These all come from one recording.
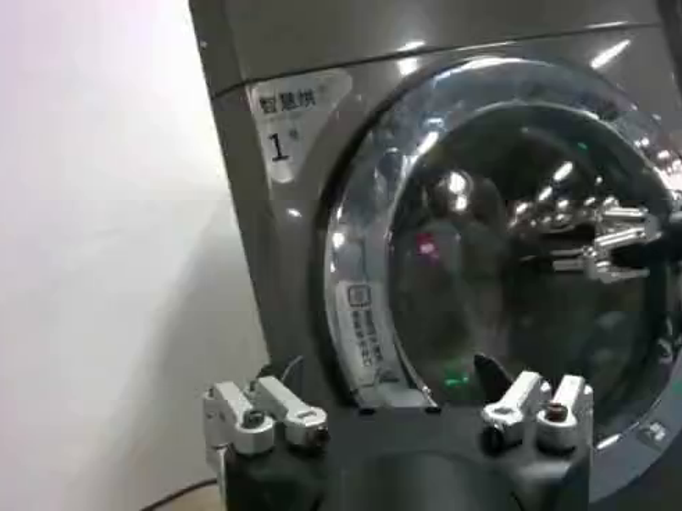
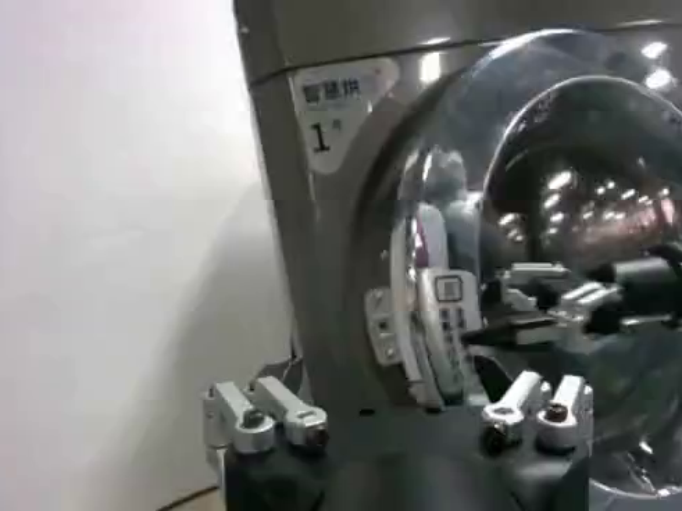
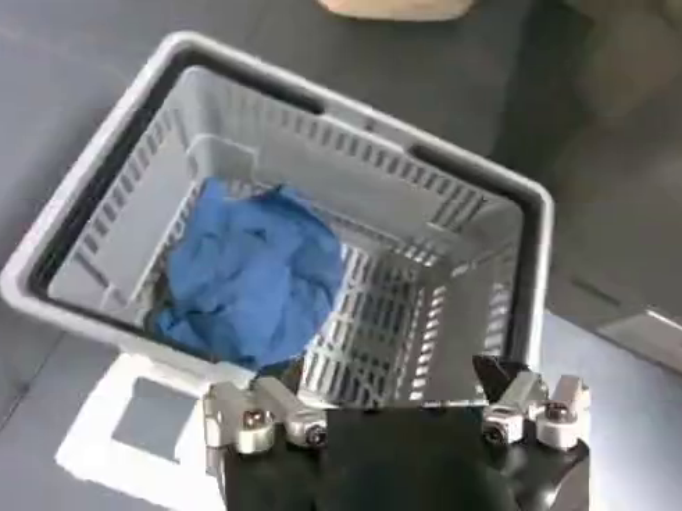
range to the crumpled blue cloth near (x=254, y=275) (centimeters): 52.0
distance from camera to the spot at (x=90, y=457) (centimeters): 48.8
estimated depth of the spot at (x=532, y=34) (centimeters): 85.7
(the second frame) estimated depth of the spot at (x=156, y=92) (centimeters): 126.0
